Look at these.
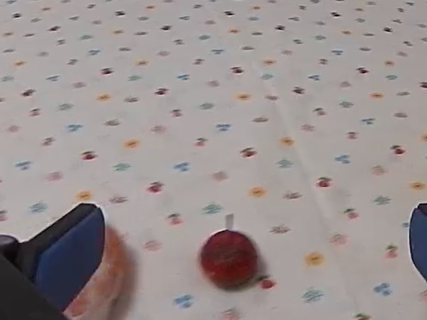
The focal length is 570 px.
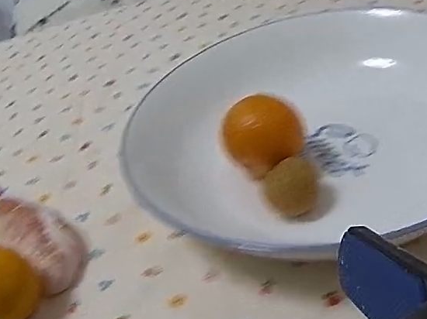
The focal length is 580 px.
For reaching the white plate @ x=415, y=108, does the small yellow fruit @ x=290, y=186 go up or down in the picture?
up
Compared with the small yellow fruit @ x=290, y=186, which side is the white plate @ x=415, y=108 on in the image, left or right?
right
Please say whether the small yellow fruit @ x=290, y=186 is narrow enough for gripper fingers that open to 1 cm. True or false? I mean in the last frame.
false
